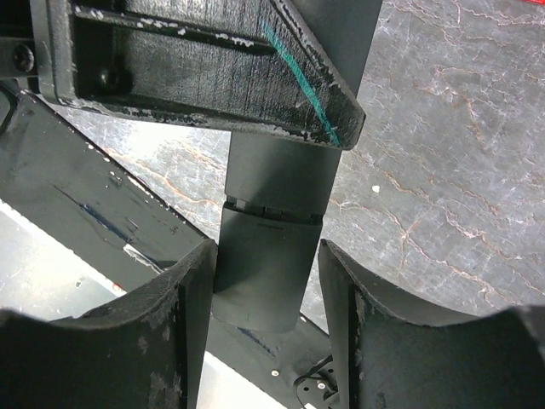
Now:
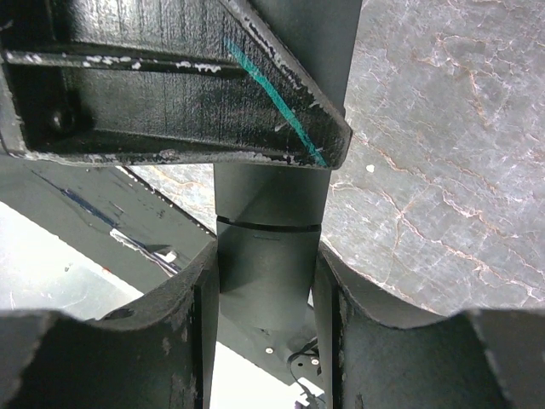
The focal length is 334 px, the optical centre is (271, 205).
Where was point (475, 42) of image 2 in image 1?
[471, 73]
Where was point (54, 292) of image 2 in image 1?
[63, 308]
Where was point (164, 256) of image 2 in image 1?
hidden
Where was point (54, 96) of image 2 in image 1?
moved
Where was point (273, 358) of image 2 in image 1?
[279, 381]
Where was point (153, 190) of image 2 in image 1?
[168, 207]
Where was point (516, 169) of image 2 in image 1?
[515, 191]
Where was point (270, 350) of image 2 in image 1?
[276, 373]
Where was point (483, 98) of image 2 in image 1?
[480, 124]
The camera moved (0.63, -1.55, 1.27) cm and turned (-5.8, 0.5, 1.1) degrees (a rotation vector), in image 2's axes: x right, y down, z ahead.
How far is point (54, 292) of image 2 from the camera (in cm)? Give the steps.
Match in image 1: (63, 308)
Lens distortion: small
With the camera's turn undone = (63, 308) rotated by (5.8, -0.5, -1.1) degrees = (66, 276)
Parallax in y = 276 − 292 = -16 px
Pixels from centre = 276 − 205 = 71 px
Depth = (focal length × move down − pixels from centre × move ahead) ÷ parallax = (334 × (-1.55) − 71 × 1.27) ÷ (-16) = (-517.7 − 90.17) ÷ (-16) = -607.87 ÷ (-16) = 38.0 cm
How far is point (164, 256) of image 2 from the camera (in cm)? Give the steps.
Match in image 1: hidden, so can't triangulate
Estimated depth ≈ 34.9 cm
